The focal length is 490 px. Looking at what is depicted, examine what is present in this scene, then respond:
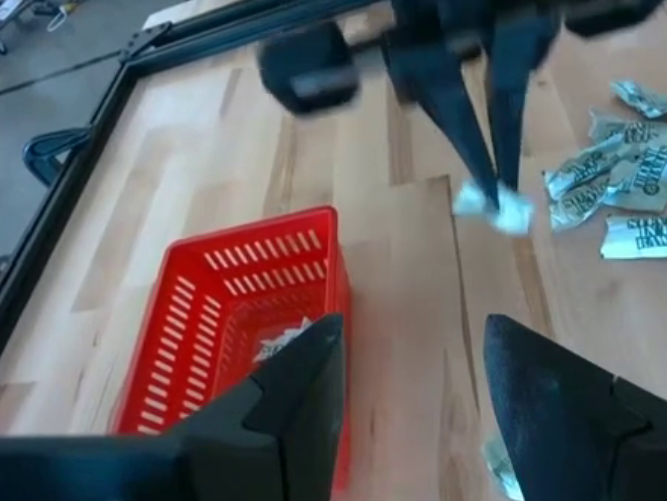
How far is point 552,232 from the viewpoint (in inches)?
11.05

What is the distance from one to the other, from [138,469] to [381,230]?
0.30 meters

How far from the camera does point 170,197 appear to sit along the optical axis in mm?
443

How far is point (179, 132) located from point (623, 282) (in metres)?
0.42

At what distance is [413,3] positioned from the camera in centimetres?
20.7

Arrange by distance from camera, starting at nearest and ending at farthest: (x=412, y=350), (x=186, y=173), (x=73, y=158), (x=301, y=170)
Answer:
(x=412, y=350)
(x=301, y=170)
(x=186, y=173)
(x=73, y=158)

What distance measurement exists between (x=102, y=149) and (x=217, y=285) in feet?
0.99

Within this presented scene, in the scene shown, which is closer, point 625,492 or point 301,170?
point 625,492

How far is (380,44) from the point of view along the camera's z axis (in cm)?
22.4

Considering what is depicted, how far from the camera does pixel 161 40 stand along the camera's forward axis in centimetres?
62.9

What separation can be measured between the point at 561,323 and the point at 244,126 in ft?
1.11

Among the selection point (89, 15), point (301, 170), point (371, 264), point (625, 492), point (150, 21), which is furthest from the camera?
point (89, 15)

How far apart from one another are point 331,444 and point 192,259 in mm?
244

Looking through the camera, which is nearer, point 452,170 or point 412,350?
point 412,350

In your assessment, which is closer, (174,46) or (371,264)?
(371,264)

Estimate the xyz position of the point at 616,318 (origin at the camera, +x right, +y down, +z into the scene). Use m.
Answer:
(0.144, 0.035, 0.238)

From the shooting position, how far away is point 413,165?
14.02 inches

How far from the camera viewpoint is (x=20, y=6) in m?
3.87

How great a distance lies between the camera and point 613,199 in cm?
27.3

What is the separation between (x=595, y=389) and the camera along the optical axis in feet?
0.22

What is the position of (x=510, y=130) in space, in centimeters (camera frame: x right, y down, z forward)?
(7.8, -5.2, 20.9)

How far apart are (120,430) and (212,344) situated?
8.0 centimetres

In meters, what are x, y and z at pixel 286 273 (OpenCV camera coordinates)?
(-0.029, 0.014, 0.316)
